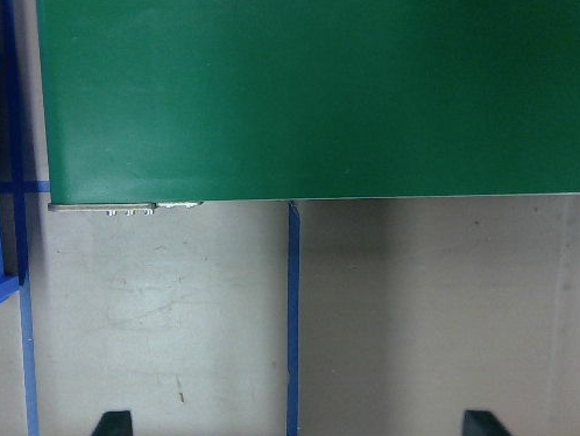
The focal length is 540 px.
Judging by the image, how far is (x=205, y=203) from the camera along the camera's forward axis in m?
0.469

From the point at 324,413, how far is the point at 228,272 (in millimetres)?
160

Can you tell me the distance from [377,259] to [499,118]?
15.4cm

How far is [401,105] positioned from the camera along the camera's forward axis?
0.401 metres

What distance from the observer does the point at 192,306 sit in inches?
18.89

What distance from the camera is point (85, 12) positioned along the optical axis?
0.377m

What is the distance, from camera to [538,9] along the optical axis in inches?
15.73

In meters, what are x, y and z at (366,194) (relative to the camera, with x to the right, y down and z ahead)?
(0.057, -0.018, 0.406)

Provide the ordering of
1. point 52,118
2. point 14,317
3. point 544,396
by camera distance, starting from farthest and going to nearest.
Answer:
1. point 544,396
2. point 14,317
3. point 52,118

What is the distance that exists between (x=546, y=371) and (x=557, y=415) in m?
0.046

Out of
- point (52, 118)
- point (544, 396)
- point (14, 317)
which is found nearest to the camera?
point (52, 118)

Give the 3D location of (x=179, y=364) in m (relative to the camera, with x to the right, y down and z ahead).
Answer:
(-0.100, 0.133, 0.486)

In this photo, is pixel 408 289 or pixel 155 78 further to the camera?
pixel 408 289

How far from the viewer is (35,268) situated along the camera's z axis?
46.7 cm

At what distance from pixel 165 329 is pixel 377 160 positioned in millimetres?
240

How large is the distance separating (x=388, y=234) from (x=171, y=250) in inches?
7.55

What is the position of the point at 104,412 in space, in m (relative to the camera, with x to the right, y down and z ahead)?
(-0.171, 0.179, 0.487)

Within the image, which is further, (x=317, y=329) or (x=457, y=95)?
(x=317, y=329)

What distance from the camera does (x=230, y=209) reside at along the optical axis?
47.1 cm

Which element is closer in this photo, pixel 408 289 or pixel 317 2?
pixel 317 2

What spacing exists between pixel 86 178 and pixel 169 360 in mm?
189

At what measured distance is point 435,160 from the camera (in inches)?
16.01

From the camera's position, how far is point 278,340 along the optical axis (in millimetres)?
489
